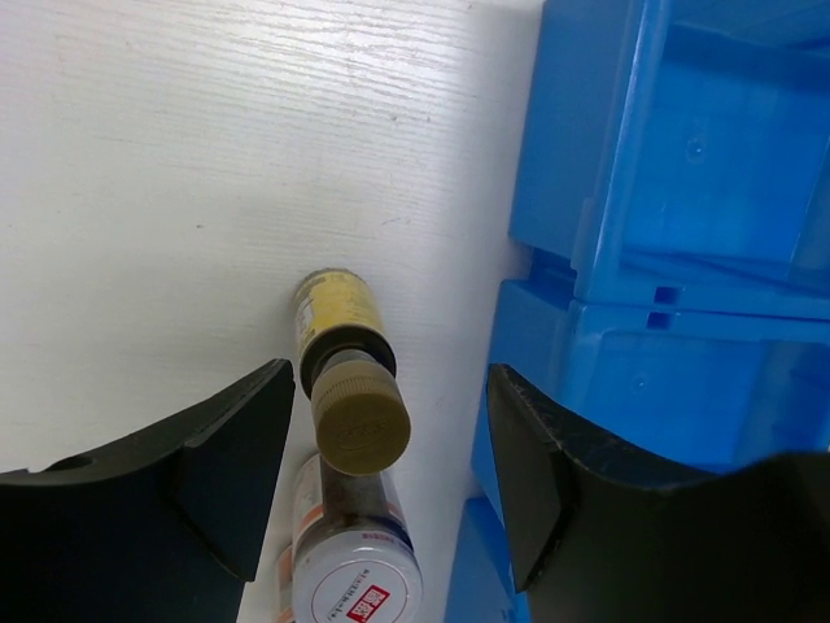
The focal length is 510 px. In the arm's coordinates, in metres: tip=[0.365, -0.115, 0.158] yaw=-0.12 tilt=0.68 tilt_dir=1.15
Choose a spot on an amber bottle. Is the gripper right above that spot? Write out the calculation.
Amber bottle: at (340, 325)
Going straight down, the gripper lands at: (382, 366)
Error right in the picture ≈ -0.008 m
Error up in the picture ≈ 0.003 m
Picture right, in the arm's axes = (cos(yaw), sin(yaw)) = (cos(-0.12), sin(-0.12)) = (0.993, -0.120)
Picture up, in the arm's axes = (-sin(yaw), cos(yaw)) = (0.120, 0.993)
Move = error right · picture right + error up · picture up = -0.008 · (0.993, -0.120) + 0.003 · (0.120, 0.993) = (-0.008, 0.004) m
New position = tip + move = (0.365, -0.115) + (-0.008, 0.004) = (0.357, -0.111) m
Length of the move = √((-0.008)² + 0.004²) = 0.009 m
Lined up (within 0.02 m)? 0.009 < 0.02, so yes
